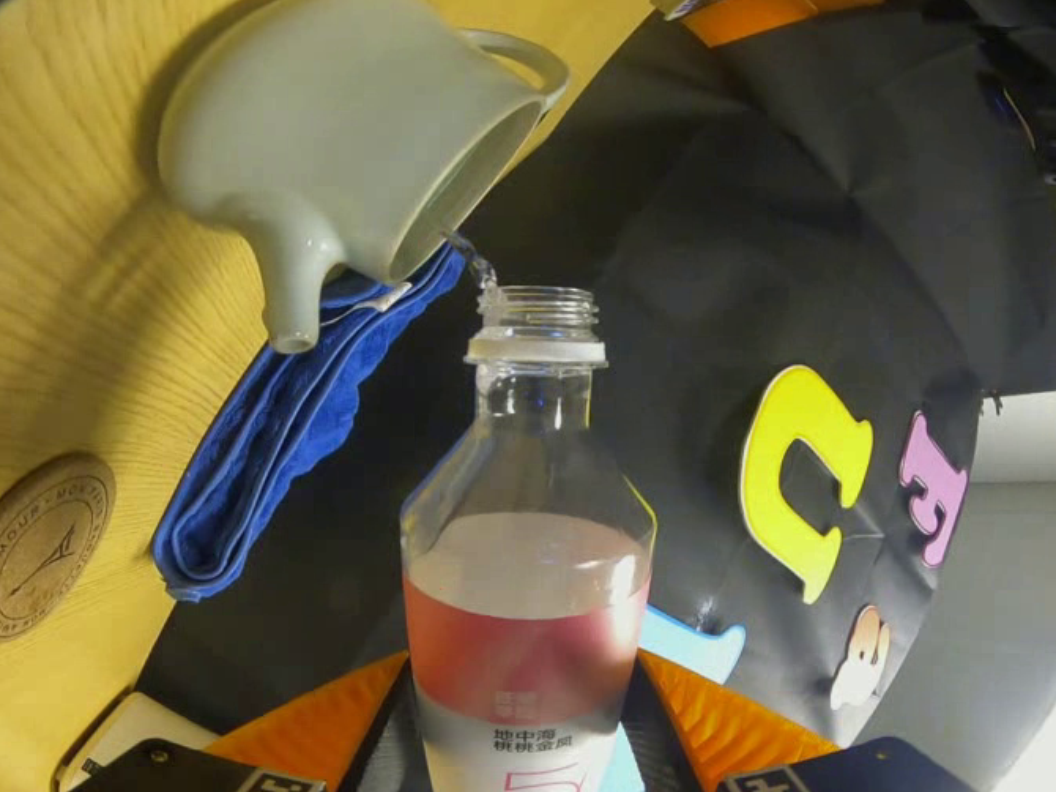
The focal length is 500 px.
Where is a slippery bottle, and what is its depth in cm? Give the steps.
Position in the image: (525, 515)
Edges: (404, 566), (650, 566)
Span in pixels = 650 - 404 = 246 px
Real span ~ 5.2 cm
Depth = focal length * real span / span in pixels = 500 * 5.2 / 246 = 10.6 cm
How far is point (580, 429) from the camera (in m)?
0.11
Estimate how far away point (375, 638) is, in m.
0.45
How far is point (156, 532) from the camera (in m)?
0.20
